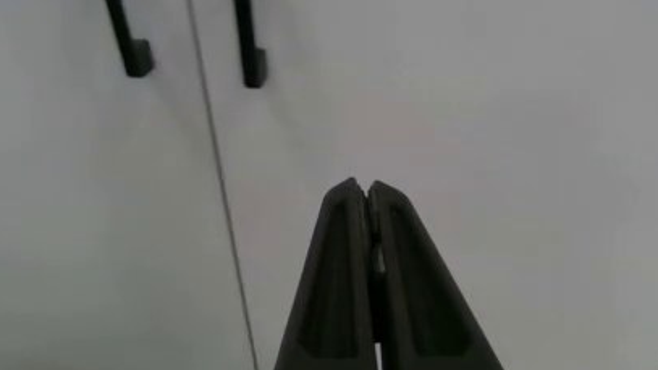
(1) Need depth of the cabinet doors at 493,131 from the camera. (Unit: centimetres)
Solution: Approximately 31.9 cm.
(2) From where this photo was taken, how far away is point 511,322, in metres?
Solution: Approximately 0.415 m.
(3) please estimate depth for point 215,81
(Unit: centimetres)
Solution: Approximately 32.8 cm.
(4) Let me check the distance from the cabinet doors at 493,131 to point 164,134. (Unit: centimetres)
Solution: Approximately 21.8 cm.
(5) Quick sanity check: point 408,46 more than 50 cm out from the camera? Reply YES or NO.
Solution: NO.
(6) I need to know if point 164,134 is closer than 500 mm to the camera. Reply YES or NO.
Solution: YES.
